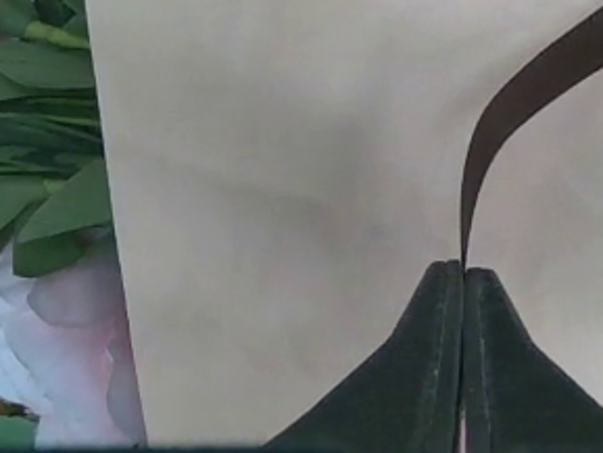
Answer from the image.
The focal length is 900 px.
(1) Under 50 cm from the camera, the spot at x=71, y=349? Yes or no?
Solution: yes
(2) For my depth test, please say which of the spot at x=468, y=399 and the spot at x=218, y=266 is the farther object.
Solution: Farther: the spot at x=218, y=266
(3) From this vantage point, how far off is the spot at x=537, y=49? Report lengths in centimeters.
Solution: Close to 15.0 cm.
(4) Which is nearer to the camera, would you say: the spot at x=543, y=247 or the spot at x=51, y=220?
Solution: The spot at x=543, y=247, by the look of it.
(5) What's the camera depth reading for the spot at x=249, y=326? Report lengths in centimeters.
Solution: That's 18.2 cm.
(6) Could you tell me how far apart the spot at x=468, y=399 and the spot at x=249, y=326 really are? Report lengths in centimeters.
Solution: 9.5 cm
